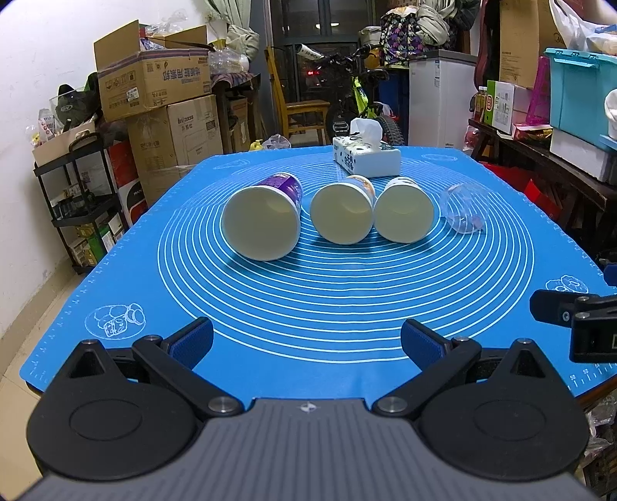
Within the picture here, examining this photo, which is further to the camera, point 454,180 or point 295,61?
point 295,61

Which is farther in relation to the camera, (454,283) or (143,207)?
(143,207)

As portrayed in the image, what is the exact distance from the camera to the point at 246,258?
31.0 cm

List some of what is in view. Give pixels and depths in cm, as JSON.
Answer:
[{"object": "purple-labelled paper cup", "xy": [264, 222], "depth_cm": 28.0}, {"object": "light-blue paper cup", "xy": [343, 214], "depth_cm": 30.2}, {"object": "blue silicone mat", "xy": [309, 308], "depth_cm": 24.1}, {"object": "white patterned paper cup", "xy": [403, 210], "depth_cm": 29.5}, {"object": "tissue box", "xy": [366, 156], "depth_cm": 46.2}]

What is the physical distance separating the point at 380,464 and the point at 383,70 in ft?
3.88

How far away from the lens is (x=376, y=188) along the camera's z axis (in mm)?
449

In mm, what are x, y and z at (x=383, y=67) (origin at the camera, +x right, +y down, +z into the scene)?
(561, -1400, 1816)

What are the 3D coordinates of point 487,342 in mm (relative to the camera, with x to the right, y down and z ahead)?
(140, 71, 188)

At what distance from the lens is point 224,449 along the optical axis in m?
0.04

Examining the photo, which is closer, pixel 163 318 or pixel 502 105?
pixel 163 318

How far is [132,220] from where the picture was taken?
109.2 cm

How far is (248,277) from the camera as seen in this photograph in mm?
280

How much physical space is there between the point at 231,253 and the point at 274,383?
17.7 centimetres

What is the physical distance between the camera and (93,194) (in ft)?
3.02

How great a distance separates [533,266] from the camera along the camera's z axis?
0.836ft

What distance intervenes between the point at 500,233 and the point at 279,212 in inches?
11.11

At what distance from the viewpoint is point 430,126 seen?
1.50 meters

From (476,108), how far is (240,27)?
159.0 cm
